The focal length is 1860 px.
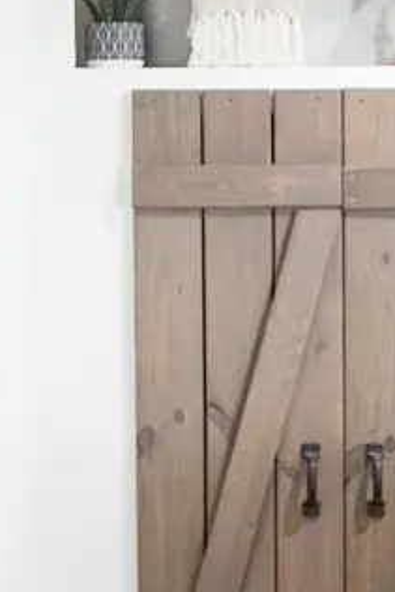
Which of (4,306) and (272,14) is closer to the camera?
(4,306)

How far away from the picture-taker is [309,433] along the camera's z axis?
3.91 metres

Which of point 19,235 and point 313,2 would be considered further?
point 313,2

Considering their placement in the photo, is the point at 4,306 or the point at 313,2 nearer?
the point at 4,306

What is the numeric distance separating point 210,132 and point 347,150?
29 cm

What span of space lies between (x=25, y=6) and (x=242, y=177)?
0.61m

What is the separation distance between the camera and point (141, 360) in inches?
154

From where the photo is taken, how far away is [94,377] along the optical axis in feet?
12.9

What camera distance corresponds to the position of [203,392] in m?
3.92

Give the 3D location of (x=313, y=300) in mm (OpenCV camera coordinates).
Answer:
(242, 10, 3885)

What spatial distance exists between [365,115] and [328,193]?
0.60ft

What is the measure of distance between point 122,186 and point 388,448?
2.58 ft

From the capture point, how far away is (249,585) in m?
3.93

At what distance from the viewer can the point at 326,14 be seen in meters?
4.25

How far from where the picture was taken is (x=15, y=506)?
3.40m

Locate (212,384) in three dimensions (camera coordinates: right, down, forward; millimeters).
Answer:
(32, 187, 3921)

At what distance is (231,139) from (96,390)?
601 millimetres

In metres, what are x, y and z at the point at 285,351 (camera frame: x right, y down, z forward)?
(0.18, 0.12, 3.88)

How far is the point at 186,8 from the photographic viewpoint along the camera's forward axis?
13.2 feet

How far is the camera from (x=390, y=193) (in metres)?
3.89

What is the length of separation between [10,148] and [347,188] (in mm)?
860
